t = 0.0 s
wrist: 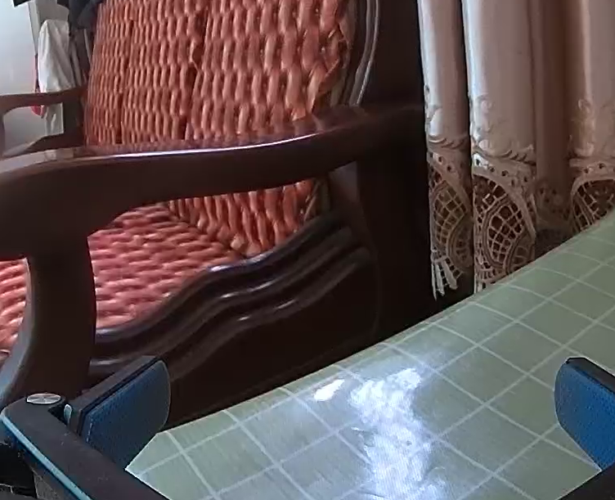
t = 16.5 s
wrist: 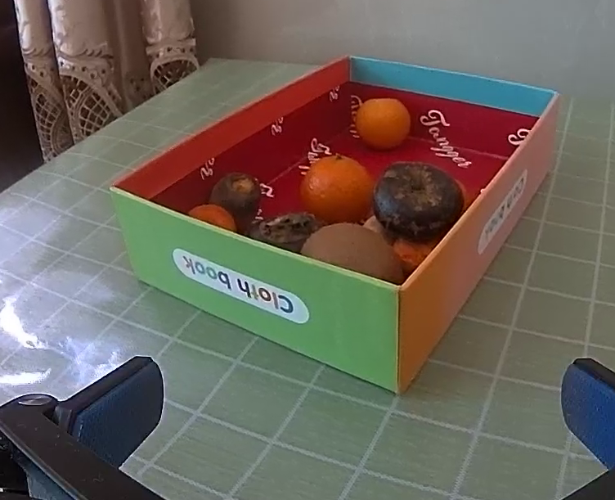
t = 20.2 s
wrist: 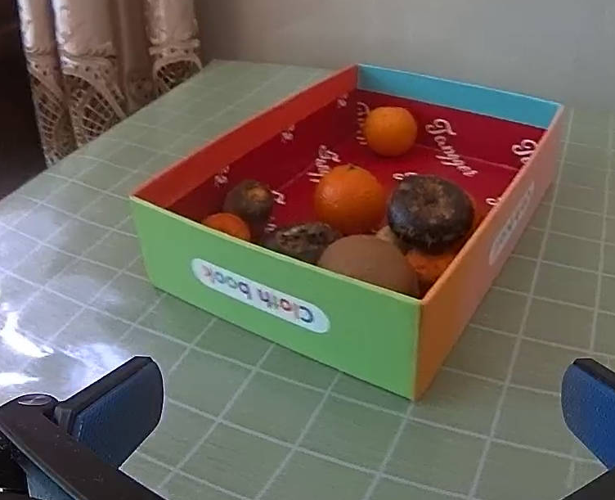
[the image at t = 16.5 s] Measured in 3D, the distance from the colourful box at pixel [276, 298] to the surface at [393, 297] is 6.2 cm.
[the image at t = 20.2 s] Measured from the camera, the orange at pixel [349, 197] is 35.3 cm away.
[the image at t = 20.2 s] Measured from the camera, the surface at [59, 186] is 44.9 cm away.
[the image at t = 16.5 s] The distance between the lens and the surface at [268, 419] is 25.2 cm.
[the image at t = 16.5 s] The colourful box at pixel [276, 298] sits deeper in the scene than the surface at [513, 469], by 4.6 cm.
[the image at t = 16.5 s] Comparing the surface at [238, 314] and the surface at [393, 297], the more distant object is the surface at [238, 314].
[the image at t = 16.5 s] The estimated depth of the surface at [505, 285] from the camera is 31.4 cm.
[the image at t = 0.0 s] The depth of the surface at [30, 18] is 244.0 cm.
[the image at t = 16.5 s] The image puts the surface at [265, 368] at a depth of 27.8 cm.
